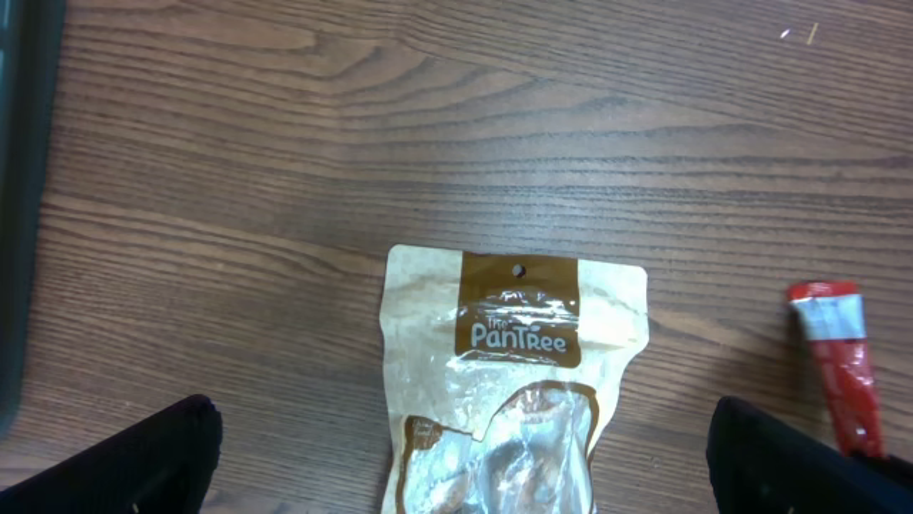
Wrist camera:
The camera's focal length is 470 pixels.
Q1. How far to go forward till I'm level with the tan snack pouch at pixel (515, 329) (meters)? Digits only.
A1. 0.146

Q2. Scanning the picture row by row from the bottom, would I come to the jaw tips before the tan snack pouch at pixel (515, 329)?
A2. yes

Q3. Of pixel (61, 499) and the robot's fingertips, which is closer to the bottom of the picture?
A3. pixel (61, 499)

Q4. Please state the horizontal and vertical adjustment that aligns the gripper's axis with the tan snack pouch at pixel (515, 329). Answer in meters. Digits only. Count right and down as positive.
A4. (0.032, 0.078)

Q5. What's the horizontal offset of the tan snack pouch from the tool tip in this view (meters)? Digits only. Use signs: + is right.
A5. 0.032

